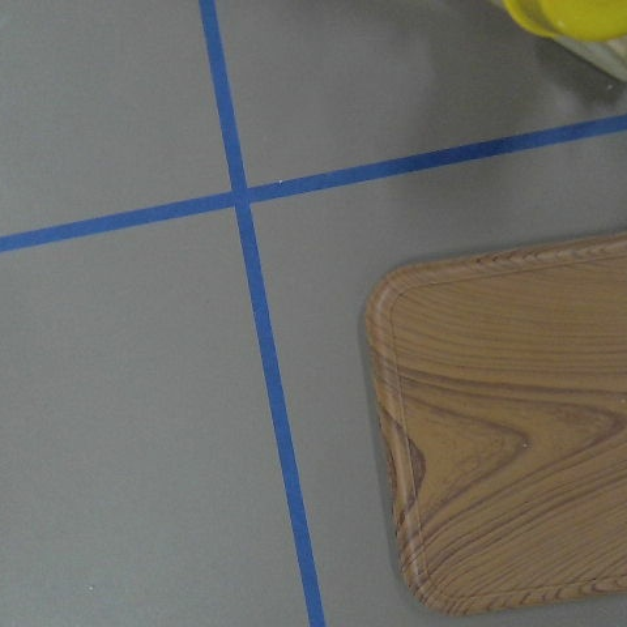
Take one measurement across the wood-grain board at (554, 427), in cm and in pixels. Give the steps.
Physical size ≈ 21.4 cm
Opposite edges: (529, 248), (578, 595)
Size in the image = √((578 − 529)² + (595 − 248)²) = 350 px
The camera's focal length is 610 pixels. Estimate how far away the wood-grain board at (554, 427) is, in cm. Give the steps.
Depth = focal length × physical size / size in the image = 610 × 21.4 / 350 = 37.3 cm
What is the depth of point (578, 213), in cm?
38.1
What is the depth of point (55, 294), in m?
0.40
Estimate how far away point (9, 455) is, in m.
0.40
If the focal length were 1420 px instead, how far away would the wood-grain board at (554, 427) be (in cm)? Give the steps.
Depth = focal length × physical size / size in the image = 1420 × 21.4 / 350 = 86.8 cm
